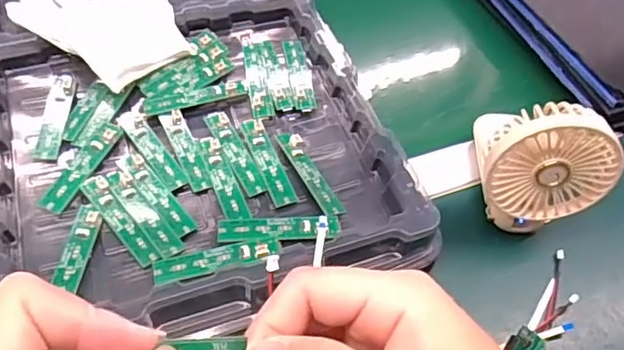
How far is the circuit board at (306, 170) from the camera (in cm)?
42.0
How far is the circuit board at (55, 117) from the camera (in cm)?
43.5
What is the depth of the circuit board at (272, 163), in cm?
42.5
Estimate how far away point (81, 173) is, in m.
0.407
